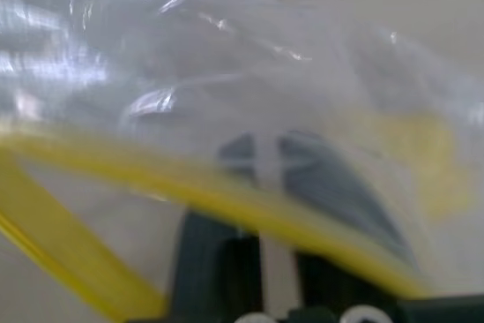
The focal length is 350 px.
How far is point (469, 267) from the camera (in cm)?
14.4
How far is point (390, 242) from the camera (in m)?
0.07
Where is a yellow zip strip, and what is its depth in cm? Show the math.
Pixel: (18, 206)
Edge pixels: (33, 259), (73, 216)
Size in the image = √((73 − 33)² + (259 − 216)²) = 59 px
True size ≈ 2.2 cm
Depth = focal length × true size ÷ size in the image = 350 × 2.2 ÷ 59 = 13.1 cm
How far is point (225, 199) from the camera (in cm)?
8.4
